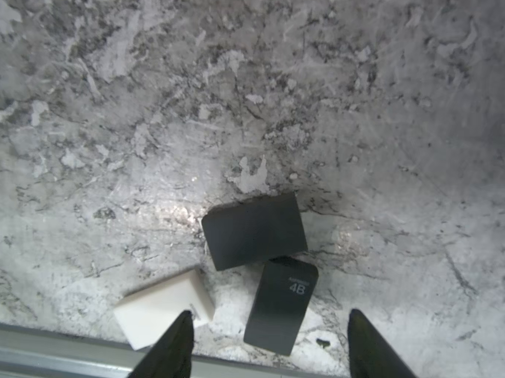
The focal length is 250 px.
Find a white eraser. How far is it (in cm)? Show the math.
Position in the image: (160, 316)
Edges: (119, 326), (208, 292)
Size in pixels = sqrt((208 - 119)^2 + (326 - 292)^2) = 95 px
True size ≈ 4.7 cm
Depth = focal length * true size / size in pixels = 250 * 4.7 / 95 = 12.4 cm
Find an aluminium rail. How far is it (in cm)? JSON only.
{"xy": [41, 354], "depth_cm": 14.4}
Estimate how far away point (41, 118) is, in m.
0.115
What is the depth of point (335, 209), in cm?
11.8
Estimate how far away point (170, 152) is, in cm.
11.6
